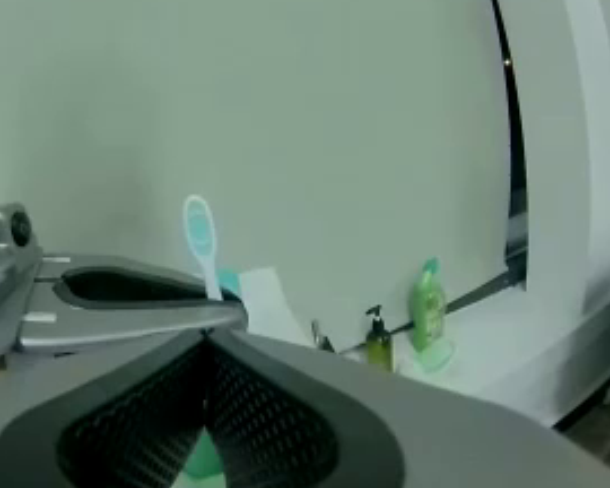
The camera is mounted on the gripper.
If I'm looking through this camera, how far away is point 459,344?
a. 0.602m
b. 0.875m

b

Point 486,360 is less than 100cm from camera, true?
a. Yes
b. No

a

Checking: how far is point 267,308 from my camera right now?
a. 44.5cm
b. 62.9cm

a

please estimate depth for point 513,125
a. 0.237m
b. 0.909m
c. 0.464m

b

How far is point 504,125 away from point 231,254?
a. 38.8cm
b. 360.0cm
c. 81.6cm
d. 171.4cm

c

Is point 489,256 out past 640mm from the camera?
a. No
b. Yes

b

